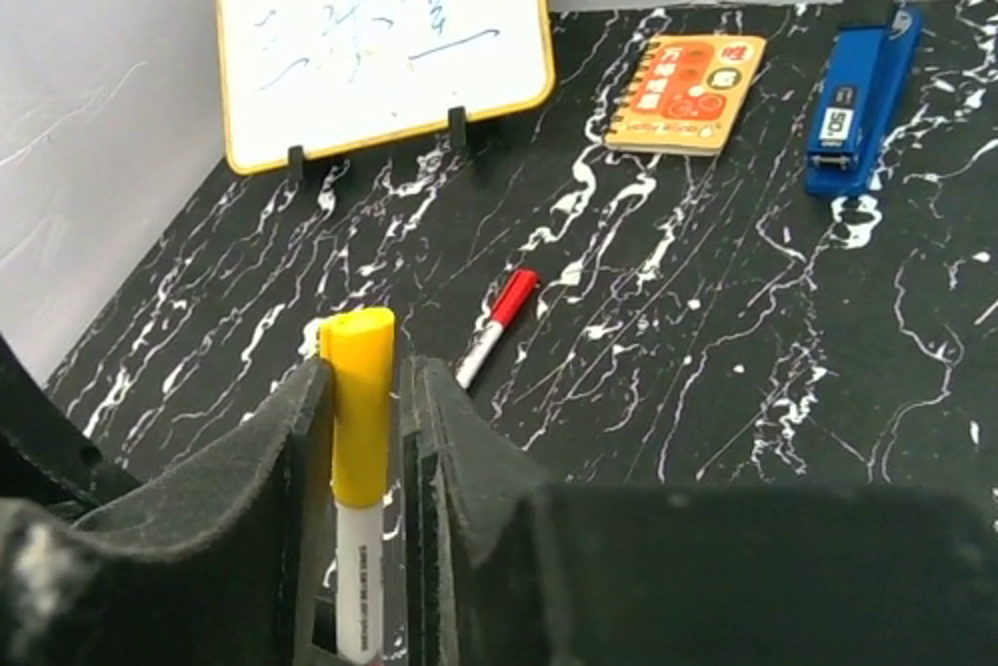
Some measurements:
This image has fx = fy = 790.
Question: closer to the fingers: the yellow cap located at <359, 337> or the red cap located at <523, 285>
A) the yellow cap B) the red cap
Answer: A)

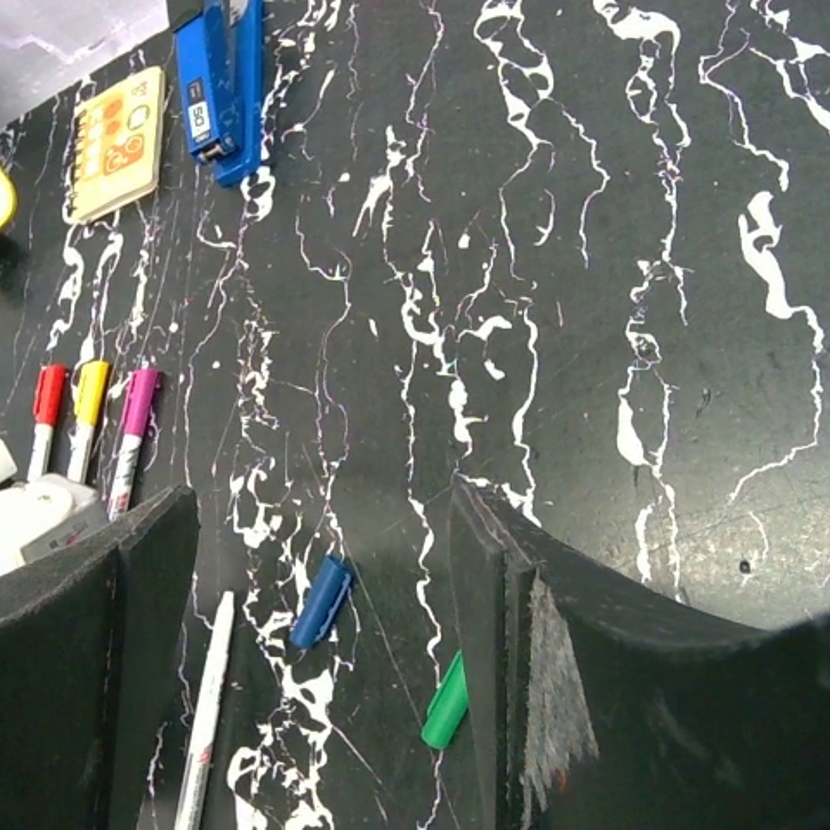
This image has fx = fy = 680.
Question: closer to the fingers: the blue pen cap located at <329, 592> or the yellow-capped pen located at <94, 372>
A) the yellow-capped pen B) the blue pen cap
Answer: B)

